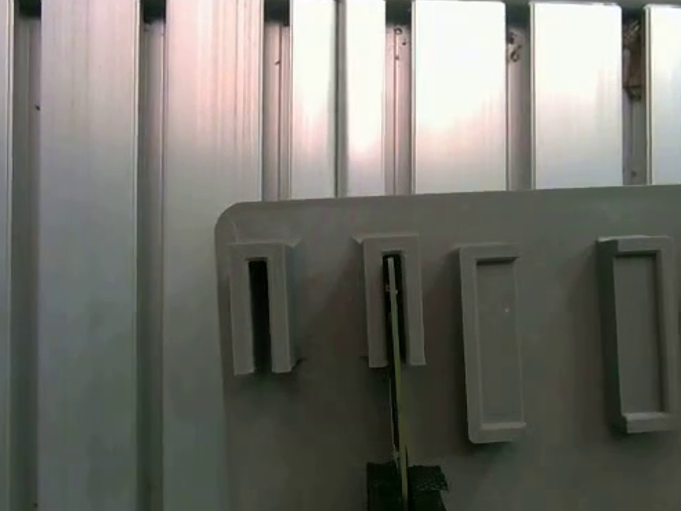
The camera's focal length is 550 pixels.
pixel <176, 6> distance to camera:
7.1 in
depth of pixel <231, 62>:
7.1 in
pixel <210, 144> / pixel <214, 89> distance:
0.7 in
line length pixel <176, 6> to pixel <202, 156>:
2.0 in
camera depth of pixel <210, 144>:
7.1 in
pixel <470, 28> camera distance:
7.1 in
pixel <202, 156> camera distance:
7.0 in
